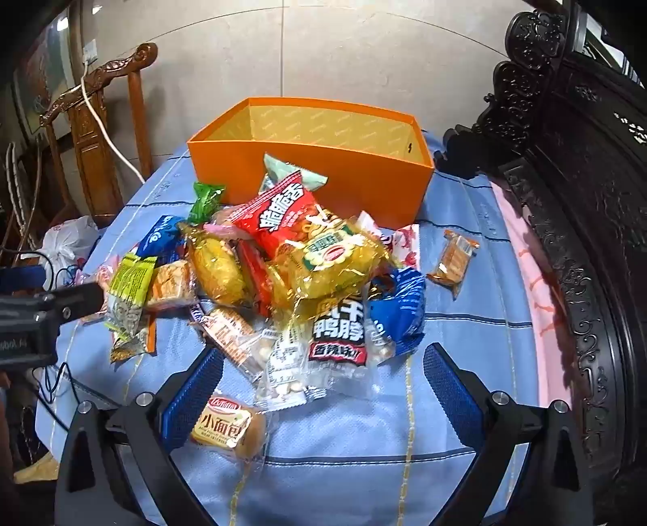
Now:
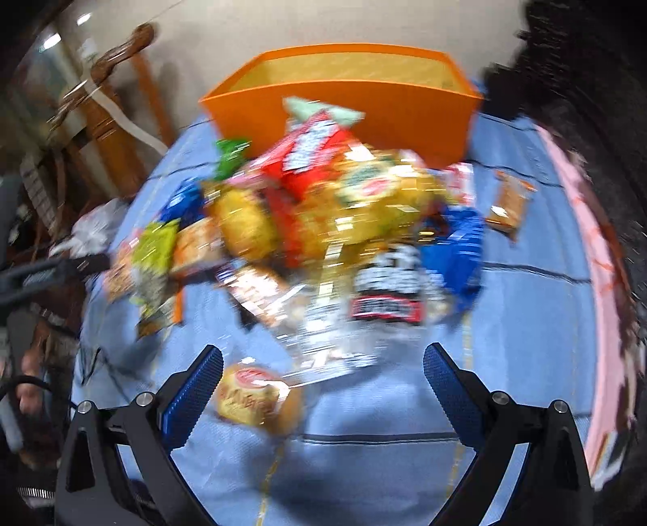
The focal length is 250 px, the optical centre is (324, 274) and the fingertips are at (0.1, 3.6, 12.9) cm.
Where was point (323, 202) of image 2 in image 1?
[291, 262]
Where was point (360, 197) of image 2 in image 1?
[322, 261]
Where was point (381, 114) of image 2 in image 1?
[346, 176]
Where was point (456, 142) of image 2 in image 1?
[410, 205]
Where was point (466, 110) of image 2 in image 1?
[421, 178]
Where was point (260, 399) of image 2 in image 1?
[230, 423]
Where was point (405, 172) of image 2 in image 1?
[360, 241]
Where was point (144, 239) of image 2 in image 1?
[124, 269]
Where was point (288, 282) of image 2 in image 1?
[252, 326]
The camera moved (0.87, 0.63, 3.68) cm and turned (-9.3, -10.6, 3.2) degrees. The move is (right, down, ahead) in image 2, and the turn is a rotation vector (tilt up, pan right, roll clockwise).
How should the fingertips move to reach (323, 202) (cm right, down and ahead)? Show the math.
Match in image 1: (291, 262)
Lens distortion: too large to triangulate
Depth: about 16.0 cm
Right of the camera: about -0.1 cm
Down from the camera: about -4.8 cm
From the fingertips = (right, down, depth) - fingertips = (-0.1, -4.8, 16.0) - (0.1, 3.6, 12.9) = (-0.2, -8.4, 3.1) cm
Is that point where the fingertips would close? no
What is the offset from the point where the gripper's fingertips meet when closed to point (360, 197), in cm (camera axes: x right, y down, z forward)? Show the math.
Match in image 1: (322, 261)
Lens distortion: too large to triangulate
Depth: about 14.9 cm
Right of the camera: about 2.2 cm
Down from the camera: about -4.8 cm
From the fingertips = (right, down, depth) - fingertips = (2.2, -4.8, 14.9) - (0.1, 3.6, 12.9) = (2.1, -8.4, 2.0) cm
Is that point where the fingertips would close? no
